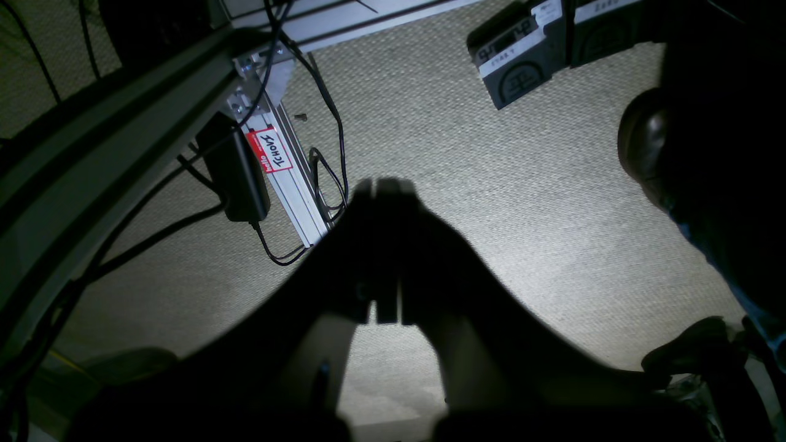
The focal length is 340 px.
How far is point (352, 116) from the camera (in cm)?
59.3
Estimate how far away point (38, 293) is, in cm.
16.2
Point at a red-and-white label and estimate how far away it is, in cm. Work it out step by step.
Position in the image: (268, 148)
Endpoints: (259, 131), (280, 170)
Apparent span = √((280 − 259)² + (170 − 131)²) = 44 px
True span ≈ 7.1 cm
Distance = focal length × true span / apparent span = 340 × 7.1 / 44 = 54.9 cm
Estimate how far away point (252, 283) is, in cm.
93.8
